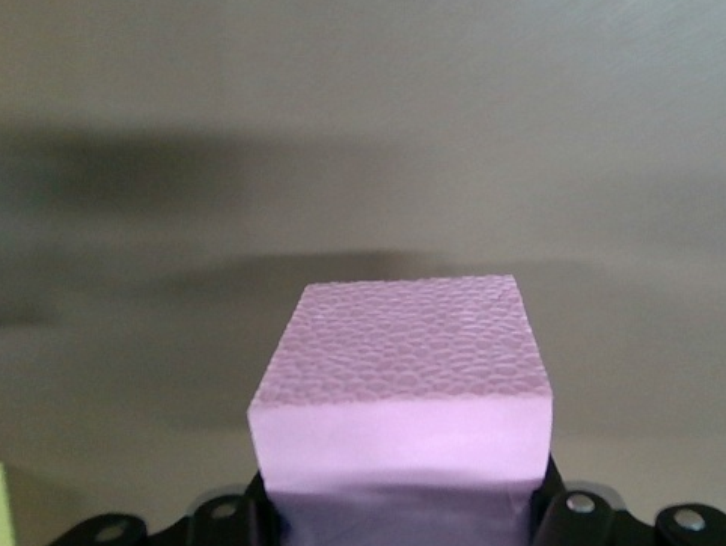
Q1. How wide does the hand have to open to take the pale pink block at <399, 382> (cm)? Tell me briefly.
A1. The estimated width of the pale pink block at <399, 382> is 5.8 centimetres.

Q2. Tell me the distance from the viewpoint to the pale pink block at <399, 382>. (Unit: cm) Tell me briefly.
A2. The z-distance from the camera to the pale pink block at <399, 382> is 11.8 centimetres.

